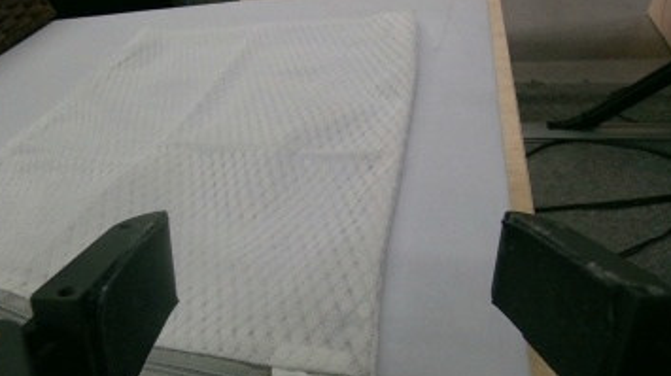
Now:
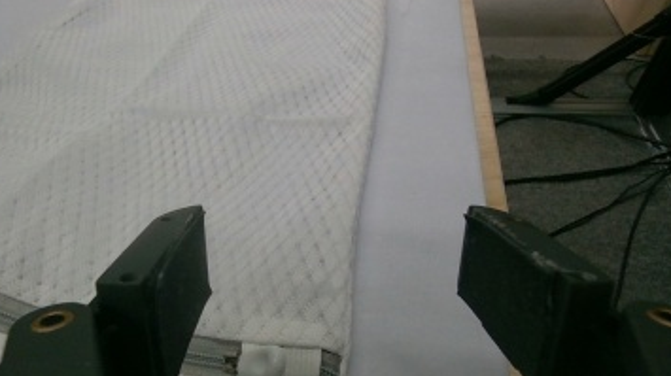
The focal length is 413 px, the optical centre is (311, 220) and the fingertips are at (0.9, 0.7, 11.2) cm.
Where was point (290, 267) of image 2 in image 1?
[319, 296]
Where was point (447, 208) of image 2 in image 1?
[475, 240]
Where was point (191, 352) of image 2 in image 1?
[226, 375]
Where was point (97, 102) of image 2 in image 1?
[146, 137]
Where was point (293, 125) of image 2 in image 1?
[326, 159]
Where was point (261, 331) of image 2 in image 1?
[290, 357]
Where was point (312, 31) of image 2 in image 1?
[346, 67]
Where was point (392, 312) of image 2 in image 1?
[417, 343]
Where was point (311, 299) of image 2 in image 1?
[338, 328]
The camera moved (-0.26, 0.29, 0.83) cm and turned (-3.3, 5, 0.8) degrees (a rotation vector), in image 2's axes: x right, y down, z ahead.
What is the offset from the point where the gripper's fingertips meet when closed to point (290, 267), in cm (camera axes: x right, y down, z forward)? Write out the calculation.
Match in image 1: (319, 296)
Lens distortion: small
With the camera's turn undone = (319, 296) rotated by (3.3, -5, -0.8) degrees = (284, 272)
Parallax in x = 284 − 290 = -6 px, too small to triangulate
Depth ≈ 15.5 cm
Right of the camera = (x − centre x) × depth / focal length = (290 − 311) × 15.5 / 413 = -0.8 cm
Down from the camera = (y − centre y) × depth / focal length = (267 − 220) × 15.5 / 413 = 1.8 cm
Offset = (right, down, depth) − fingertips = (-0.8, 1.8, 15.5) − (0.9, 0.7, 11.2) = (-1.7, 1.1, 4.3) cm
Is that point where the fingertips would close? no
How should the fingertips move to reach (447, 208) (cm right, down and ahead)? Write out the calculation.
Match in image 1: (475, 240)
Lens distortion: small
With the camera's turn undone = (475, 240) rotated by (3.3, -5, -0.8) degrees = (435, 214)
Parallax in x = 435 − 447 = -12 px
Pixels from centre = 435 − 311 = 124 px
Depth = (focal length × move right − pixels from centre × move ahead) / parallax = (413 × (-0.26) − 124 × 0.83) / (-12) = (-107.38 − 102.92) / (-12) = -210.3 / (-12) = 17.5 cm
Right of the camera = (x − centre x) × depth / focal length = (447 − 311) × 17.5 / 413 = 5.8 cm
Down from the camera = (y − centre y) × depth / focal length = (208 − 220) × 17.5 / 413 = -0.5 cm
Offset = (right, down, depth) − fingertips = (5.8, -0.5, 17.5) − (0.9, 0.7, 11.2) = (4.9, -1.2, 6.3) cm
Is that point where the fingertips would close? no
